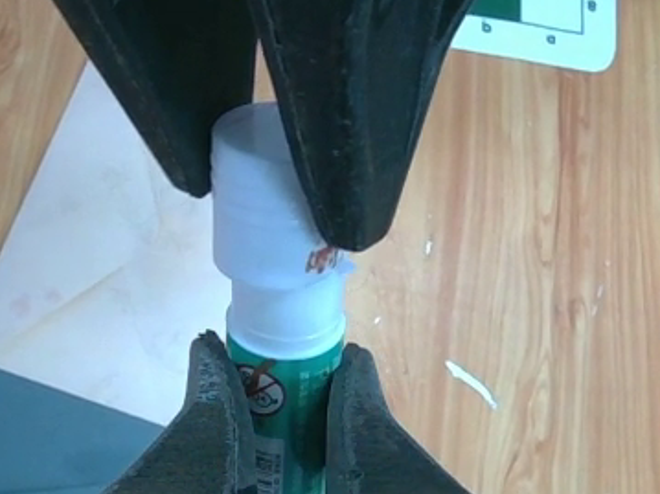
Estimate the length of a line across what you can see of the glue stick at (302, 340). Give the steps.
Actual span ~ 1.8 cm
Edges: (230, 351), (345, 335)
Apparent span = sqrt((345 - 230)**2 + (351 - 335)**2) = 116 px
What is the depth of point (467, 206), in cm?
41.0
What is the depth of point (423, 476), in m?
0.09
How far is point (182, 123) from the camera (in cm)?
10.4
